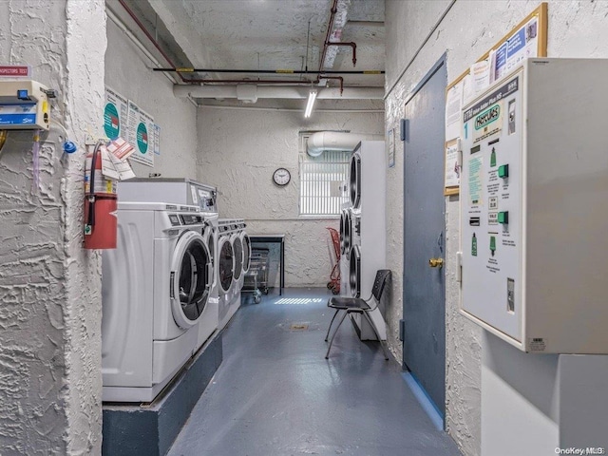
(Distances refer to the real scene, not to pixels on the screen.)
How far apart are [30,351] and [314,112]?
533 cm

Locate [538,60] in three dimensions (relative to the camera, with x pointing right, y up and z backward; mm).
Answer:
(541, 387, -812)

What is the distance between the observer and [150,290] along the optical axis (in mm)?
1729

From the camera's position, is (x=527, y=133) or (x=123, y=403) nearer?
(x=527, y=133)

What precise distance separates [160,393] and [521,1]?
236 centimetres

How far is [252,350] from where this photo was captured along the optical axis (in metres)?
3.18

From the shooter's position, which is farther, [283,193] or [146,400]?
[283,193]

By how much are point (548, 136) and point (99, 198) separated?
148cm

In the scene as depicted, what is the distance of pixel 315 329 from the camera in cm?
376

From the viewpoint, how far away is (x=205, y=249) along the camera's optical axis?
2299mm

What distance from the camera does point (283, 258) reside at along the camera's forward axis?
19.0ft

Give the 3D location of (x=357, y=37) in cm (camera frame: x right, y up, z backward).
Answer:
(64, 227, -418)

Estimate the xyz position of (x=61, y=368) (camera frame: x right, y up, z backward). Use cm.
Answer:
(-91, -53, -133)

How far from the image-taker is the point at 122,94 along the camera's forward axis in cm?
346

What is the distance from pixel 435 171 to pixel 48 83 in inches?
76.0

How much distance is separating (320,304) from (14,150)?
3970 mm

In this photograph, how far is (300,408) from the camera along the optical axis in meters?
2.19

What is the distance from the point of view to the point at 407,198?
2.69 m

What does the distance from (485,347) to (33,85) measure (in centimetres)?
175

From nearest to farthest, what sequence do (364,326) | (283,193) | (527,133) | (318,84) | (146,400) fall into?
(527,133)
(146,400)
(364,326)
(318,84)
(283,193)

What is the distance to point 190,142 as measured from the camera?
5.54 metres

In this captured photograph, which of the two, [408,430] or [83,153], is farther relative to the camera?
[408,430]

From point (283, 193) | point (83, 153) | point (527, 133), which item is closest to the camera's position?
point (527, 133)
